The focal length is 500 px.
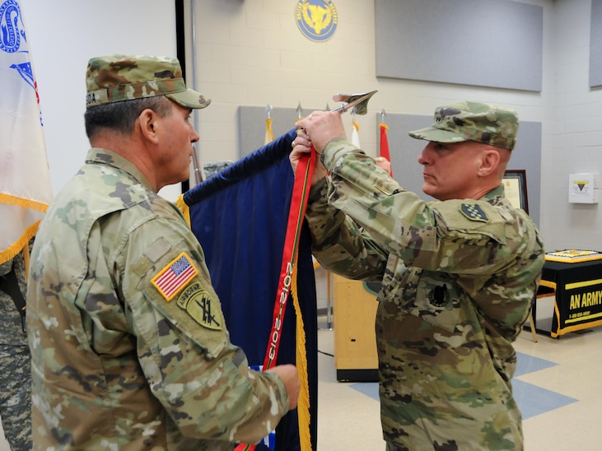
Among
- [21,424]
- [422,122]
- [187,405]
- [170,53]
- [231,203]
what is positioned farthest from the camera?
[422,122]

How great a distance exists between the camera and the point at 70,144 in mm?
4029

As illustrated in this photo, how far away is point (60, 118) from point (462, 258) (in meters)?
3.81

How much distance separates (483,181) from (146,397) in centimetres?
99

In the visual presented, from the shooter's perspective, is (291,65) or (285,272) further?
(291,65)

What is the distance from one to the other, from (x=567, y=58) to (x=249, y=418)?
7493 mm

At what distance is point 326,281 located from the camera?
5.46 meters

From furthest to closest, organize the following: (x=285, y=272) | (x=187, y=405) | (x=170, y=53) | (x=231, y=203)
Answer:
(x=170, y=53), (x=231, y=203), (x=285, y=272), (x=187, y=405)

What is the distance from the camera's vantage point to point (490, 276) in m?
1.24

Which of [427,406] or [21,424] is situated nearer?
[427,406]

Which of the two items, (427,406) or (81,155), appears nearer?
(427,406)

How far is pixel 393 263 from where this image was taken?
56.7 inches

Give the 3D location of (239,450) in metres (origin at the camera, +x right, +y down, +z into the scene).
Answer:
(-0.16, 0.58, 1.29)

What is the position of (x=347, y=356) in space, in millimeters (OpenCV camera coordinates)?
(351, 984, 3737)

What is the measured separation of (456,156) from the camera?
134 centimetres

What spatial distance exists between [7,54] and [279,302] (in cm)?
249

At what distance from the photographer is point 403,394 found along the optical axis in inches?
54.1

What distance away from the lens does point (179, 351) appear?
0.84m

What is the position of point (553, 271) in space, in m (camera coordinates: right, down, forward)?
(2.27, 0.41, 4.51)

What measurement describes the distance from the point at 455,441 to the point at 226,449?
0.59 m

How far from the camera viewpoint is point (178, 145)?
1044mm

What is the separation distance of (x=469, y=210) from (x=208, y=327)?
654 millimetres

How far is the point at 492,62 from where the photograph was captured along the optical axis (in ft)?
21.1
